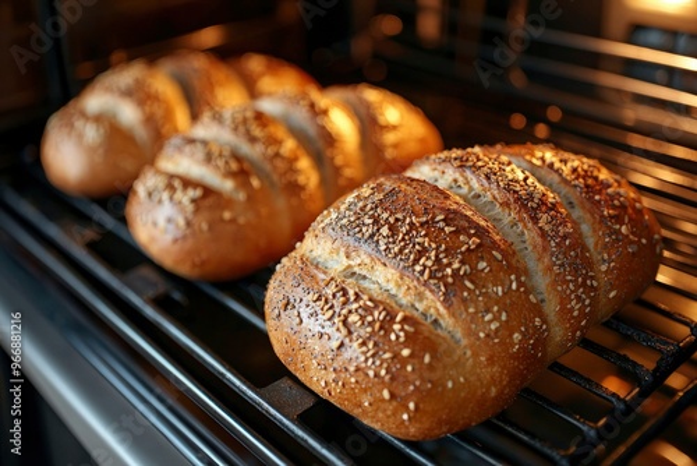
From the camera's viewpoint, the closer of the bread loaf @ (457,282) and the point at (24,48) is the bread loaf @ (457,282).
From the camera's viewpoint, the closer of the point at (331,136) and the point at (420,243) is the point at (420,243).
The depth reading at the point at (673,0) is 729 millimetres.
